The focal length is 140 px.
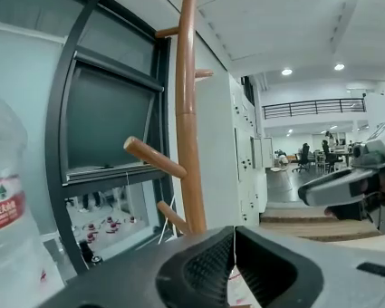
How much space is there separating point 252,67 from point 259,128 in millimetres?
4284

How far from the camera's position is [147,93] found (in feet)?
4.50

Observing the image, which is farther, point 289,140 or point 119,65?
point 289,140

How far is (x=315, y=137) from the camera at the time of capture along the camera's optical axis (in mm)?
4955

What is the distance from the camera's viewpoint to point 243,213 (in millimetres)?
1057

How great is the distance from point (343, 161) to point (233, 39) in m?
4.27

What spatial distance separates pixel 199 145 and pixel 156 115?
55.6 centimetres

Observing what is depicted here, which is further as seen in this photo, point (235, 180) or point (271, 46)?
point (271, 46)

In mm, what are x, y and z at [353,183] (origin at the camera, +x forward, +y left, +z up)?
(83, -176, -33)

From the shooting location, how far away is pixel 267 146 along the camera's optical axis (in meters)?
1.66

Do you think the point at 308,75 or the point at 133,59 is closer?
the point at 133,59

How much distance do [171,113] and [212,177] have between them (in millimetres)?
756

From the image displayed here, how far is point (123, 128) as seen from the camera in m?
1.26

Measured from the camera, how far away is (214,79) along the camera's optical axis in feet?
3.63

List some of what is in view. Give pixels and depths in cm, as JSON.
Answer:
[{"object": "stand", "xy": [187, 109], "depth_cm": 20.6}]

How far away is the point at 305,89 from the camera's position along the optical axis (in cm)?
481.3

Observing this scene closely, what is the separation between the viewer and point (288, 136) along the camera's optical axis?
227.37 inches

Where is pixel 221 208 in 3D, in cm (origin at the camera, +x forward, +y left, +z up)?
(108.6, -22.9, -45.7)
